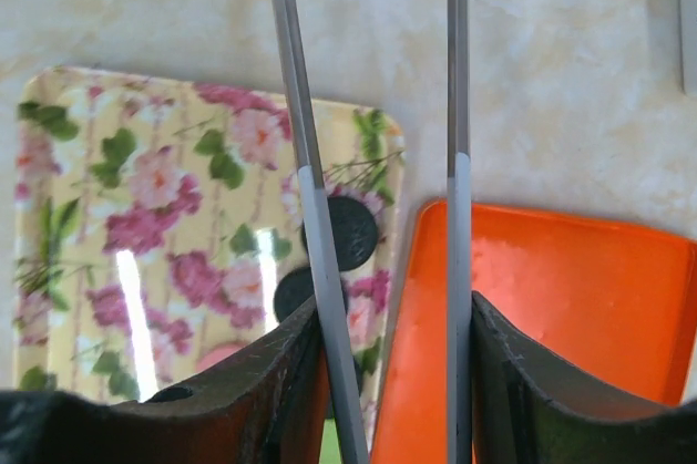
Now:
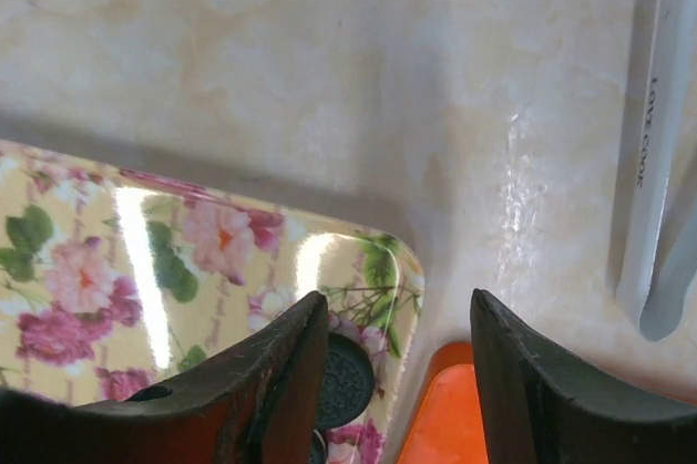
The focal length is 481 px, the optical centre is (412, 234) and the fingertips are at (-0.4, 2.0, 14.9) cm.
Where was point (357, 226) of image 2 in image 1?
[353, 115]
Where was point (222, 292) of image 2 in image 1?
[261, 178]
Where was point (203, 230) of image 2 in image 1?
[246, 132]
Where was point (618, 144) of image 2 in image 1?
[513, 46]
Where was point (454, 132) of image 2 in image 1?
[409, 48]
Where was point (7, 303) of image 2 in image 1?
[98, 208]
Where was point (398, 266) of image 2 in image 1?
[385, 143]
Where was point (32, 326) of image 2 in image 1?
[117, 224]
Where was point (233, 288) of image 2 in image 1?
[269, 173]
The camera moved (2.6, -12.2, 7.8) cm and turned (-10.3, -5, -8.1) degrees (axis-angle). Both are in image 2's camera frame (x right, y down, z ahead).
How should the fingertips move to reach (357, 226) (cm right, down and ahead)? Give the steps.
Match in image 1: (353, 115)
Lens distortion: small
Corrected for the turn = (353, 115) rotated by (10.3, 5, 8.1) degrees = (417, 14)
Disparity in y = 14 - 226 = -212 px
Pixels from centre = 14 - 234 = -220 px
Depth = (focal length × move down - pixels from centre × move ahead) / disparity = (481 × (-12.2) - (-220) × 7.8) / (-212) = (-5868.2 - (-1716)) / (-212) = -4152.2 / (-212) = 19.6 cm
Right of the camera = (x - centre x) × depth / focal length = (357 - 412) × 19.6 / 481 = -2.2 cm
Down from the camera = (y - centre y) × depth / focal length = (226 - 234) × 19.6 / 481 = -0.3 cm
Offset = (right, down, depth) - fingertips = (-2.2, -0.3, 19.6) - (-0.4, 2.0, 14.9) = (-1.8, -2.3, 4.7) cm
Would the fingertips close on that exact spot? no
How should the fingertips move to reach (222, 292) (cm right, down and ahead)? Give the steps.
Match in image 1: (261, 178)
Lens distortion: small
Corrected for the turn = (261, 178) rotated by (10.3, 5, 8.1) degrees = (316, 72)
Disparity in y = 72 - 292 = -220 px
Pixels from centre = 72 - 234 = -162 px
Depth = (focal length × move down - pixels from centre × move ahead) / disparity = (481 × (-12.2) - (-162) × 7.8) / (-220) = (-5868.2 - (-1263.6)) / (-220) = -4604.6 / (-220) = 20.9 cm
Right of the camera = (x - centre x) × depth / focal length = (222 - 412) × 20.9 / 481 = -8.3 cm
Down from the camera = (y - centre y) × depth / focal length = (292 - 234) × 20.9 / 481 = 2.5 cm
Offset = (right, down, depth) - fingertips = (-8.3, 2.5, 20.9) - (-0.4, 2.0, 14.9) = (-7.9, 0.5, 6.0) cm
Would the fingertips close on that exact spot? no
